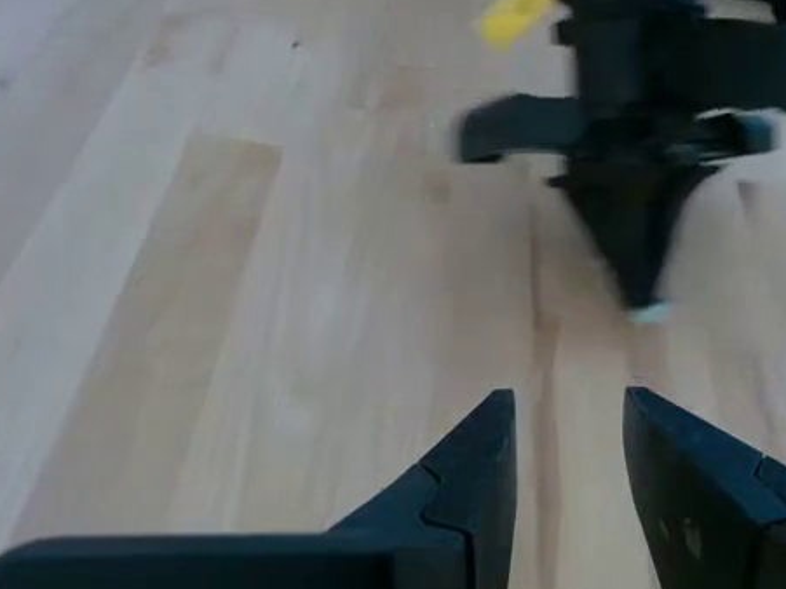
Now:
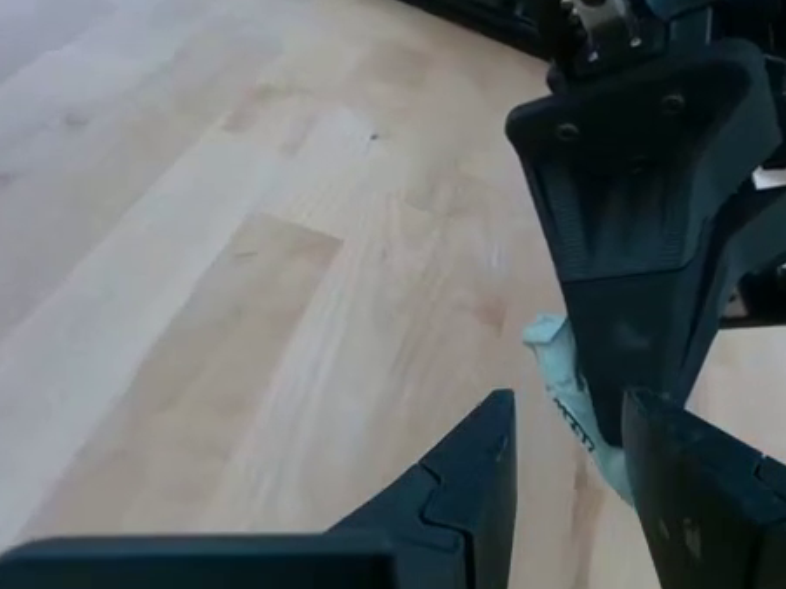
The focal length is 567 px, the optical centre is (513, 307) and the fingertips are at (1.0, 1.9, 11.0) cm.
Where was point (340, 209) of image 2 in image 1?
[276, 119]
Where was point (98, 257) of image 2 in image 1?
[57, 206]
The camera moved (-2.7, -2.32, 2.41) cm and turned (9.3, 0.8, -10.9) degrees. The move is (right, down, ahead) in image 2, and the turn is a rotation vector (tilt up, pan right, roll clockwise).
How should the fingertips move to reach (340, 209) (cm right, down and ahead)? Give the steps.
Match in image 1: (276, 119)
Lens distortion: small
Corrected for the turn = (276, 119) rotated by (-9.3, -0.8, 10.9) degrees = (307, 176)
Parallax in x = 307 − 340 = -33 px
Pixels from centre = 307 − 513 = -206 px
Depth = (focal length × move right − pixels from centre × move ahead) / parallax = (567 × (-2.7) − (-206) × 2.41) / (-33) = (-1530.9 − (-496.46)) / (-33) = -1034.44 / (-33) = 31.3 cm
Right of the camera = (x − centre x) × depth / focal length = (340 − 513) × 31.3 / 567 = -9.6 cm
Down from the camera = (y − centre y) × depth / focal length = (209 − 307) × 31.3 / 567 = -5.4 cm
From the fingertips = (right, down, depth) − fingertips = (-9.6, -5.4, 31.3) − (1.0, 1.9, 11.0) = (-10.6, -7.3, 20.3) cm
Between the fingers? no
